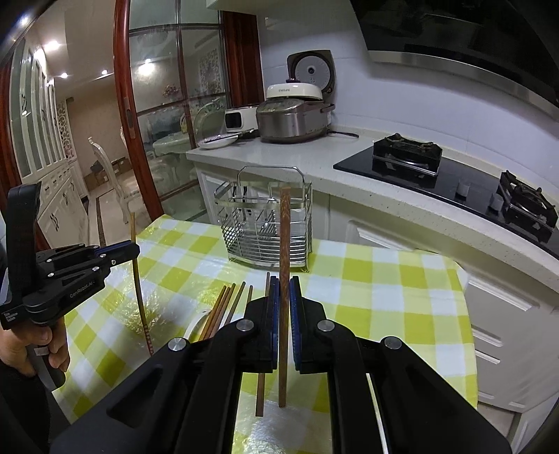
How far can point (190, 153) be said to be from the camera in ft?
2.995

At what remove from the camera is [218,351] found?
63 mm

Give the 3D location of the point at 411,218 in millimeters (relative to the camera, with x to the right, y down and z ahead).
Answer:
(262, -25, 377)

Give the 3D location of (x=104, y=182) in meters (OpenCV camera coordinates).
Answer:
(-4.127, -1.141, 3.696)

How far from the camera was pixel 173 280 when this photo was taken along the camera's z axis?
0.381 m

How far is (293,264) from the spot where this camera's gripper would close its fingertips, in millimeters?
236

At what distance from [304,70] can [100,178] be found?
516.8 cm

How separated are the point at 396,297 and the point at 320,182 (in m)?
0.311

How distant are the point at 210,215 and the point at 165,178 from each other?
342mm

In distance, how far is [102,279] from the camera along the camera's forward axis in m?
0.134

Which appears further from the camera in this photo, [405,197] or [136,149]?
[136,149]

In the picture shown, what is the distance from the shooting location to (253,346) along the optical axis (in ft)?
0.231

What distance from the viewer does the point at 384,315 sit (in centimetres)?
28.8

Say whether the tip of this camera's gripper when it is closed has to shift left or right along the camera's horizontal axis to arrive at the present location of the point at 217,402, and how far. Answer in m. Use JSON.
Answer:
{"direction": "left", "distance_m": 0.019}

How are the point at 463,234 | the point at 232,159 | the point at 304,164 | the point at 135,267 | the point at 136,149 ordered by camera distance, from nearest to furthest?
1. the point at 135,267
2. the point at 463,234
3. the point at 304,164
4. the point at 232,159
5. the point at 136,149

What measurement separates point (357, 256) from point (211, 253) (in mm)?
303

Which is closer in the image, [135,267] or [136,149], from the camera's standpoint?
[135,267]

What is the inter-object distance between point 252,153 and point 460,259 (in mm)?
722

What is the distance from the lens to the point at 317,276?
372mm

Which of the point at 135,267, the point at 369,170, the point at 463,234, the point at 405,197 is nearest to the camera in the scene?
the point at 135,267

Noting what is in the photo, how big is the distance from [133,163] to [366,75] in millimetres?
1183

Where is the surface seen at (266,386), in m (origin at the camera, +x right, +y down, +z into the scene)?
(-0.019, 0.196, 0.219)

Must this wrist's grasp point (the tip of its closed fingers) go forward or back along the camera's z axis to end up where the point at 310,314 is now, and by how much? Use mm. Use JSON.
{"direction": "back", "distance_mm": 40}

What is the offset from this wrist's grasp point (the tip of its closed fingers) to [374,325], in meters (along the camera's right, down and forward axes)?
(0.136, 0.104, 0.147)

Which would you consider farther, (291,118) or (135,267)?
(291,118)

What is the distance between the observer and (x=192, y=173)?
1188 millimetres

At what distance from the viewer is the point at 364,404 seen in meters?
0.042
